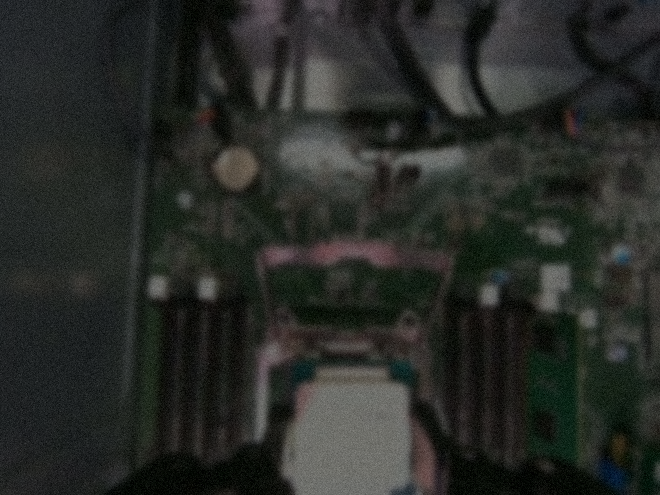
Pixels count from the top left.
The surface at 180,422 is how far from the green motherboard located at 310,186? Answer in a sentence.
It's about 11.9 cm.

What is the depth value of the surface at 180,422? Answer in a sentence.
I'd say 17.7 cm.

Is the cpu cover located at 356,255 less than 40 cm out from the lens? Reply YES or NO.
YES

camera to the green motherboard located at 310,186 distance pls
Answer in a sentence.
It's roughly 18.8 cm from the lens.

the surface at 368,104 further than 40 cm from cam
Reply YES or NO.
NO

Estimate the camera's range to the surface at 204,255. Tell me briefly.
Somewhere near 18.5 cm.

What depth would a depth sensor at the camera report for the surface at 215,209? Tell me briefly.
Close to 18.7 cm.

